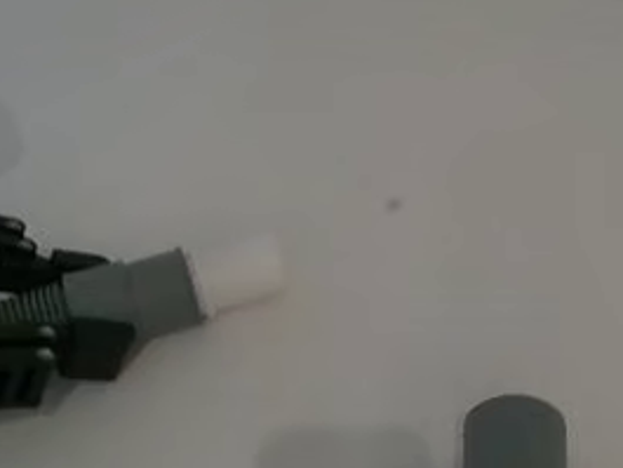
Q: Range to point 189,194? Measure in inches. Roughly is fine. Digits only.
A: 15
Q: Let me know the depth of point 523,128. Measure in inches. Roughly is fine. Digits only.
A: 15
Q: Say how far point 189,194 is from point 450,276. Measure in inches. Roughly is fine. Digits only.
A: 4
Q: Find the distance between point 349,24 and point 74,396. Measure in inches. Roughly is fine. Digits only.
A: 9
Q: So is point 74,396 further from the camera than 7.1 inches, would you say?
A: Yes
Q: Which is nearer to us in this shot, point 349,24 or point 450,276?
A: point 450,276
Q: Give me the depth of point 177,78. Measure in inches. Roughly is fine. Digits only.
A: 17
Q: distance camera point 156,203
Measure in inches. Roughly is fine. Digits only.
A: 15
